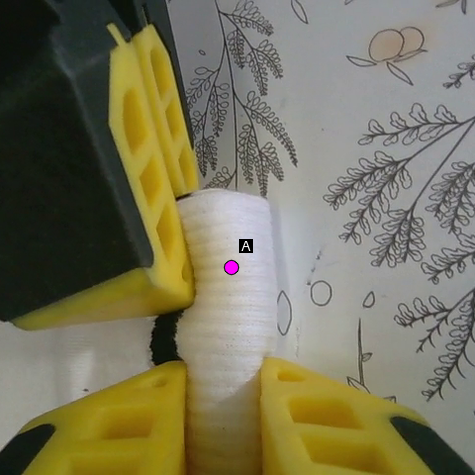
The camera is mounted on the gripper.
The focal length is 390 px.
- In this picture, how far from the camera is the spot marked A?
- 0.09 m or so.
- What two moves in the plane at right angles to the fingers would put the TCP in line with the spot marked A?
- 0.00 m to the right and 0.03 m up to line up with the spot marked A.
